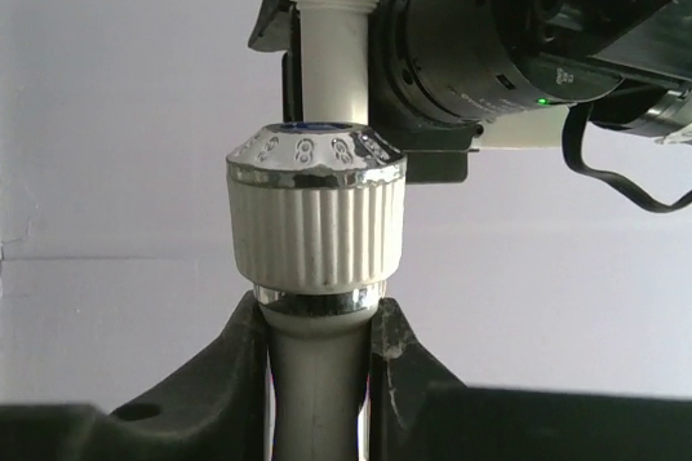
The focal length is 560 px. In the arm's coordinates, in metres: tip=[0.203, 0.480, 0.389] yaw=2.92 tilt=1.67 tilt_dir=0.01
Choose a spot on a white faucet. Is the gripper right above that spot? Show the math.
White faucet: at (319, 433)
Spot straight below the gripper: left of the picture
Gap right in the picture ~ 0.040 m
Gap up in the picture ~ -0.002 m
Picture right, in the arm's axes = (cos(yaw), sin(yaw)) = (cos(2.92), sin(2.92)) = (-0.976, 0.220)
Picture up, in the arm's axes = (-sin(yaw), cos(yaw)) = (-0.220, -0.976)
Move = gap right * picture right + gap up * picture up = 0.040 * (-0.976, 0.220) + (-0.002) * (-0.220, -0.976) = (-0.039, 0.011) m
Goal = tip + move = (0.203, 0.480) + (-0.039, 0.011) = (0.164, 0.491) m
Distance to move = sqrt((-0.039)**2 + 0.011**2) = 0.041 m
Lined up (within 0.02 m)? 0.041 >= 0.02, so no
